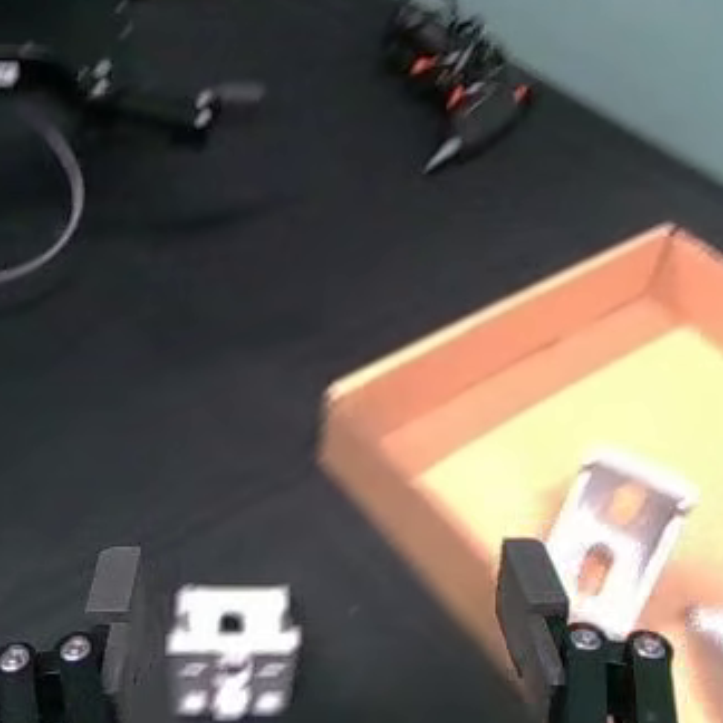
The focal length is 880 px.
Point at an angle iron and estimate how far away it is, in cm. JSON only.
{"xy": [233, 652], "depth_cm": 24.1}
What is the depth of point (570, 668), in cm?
13.1
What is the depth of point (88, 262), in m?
0.43
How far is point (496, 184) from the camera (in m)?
0.50
